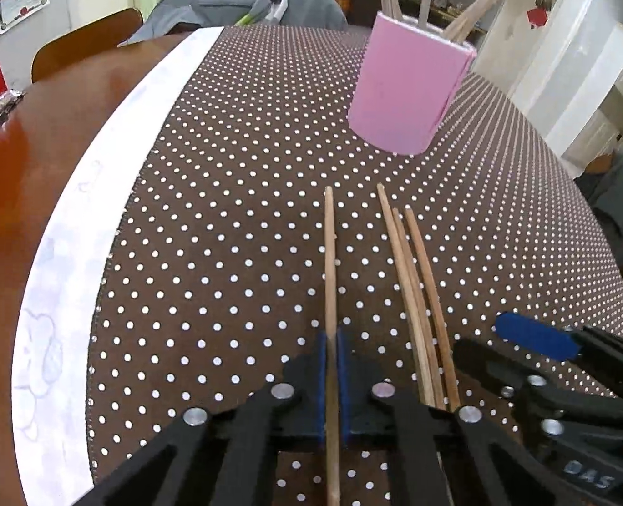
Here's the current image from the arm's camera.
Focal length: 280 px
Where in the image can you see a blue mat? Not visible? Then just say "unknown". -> unknown
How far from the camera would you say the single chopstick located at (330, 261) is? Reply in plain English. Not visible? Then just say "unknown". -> I'd estimate 146 mm.
